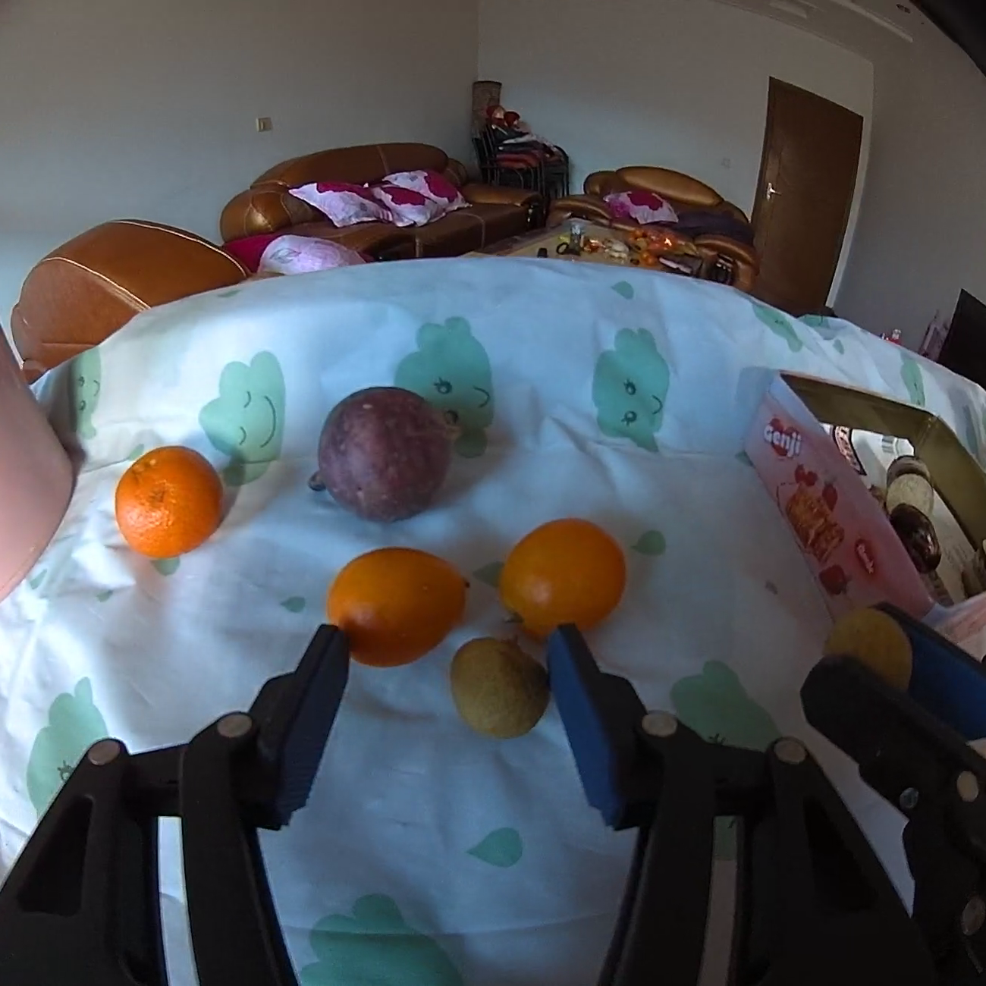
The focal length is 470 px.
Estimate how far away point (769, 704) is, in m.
0.12
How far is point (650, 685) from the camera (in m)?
0.13
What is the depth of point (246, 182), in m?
1.84
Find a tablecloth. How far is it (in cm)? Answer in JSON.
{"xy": [384, 835], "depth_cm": 10.0}
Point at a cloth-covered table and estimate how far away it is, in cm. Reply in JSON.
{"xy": [536, 342], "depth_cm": 20.0}
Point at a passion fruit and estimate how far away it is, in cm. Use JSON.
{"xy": [384, 453], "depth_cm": 14.7}
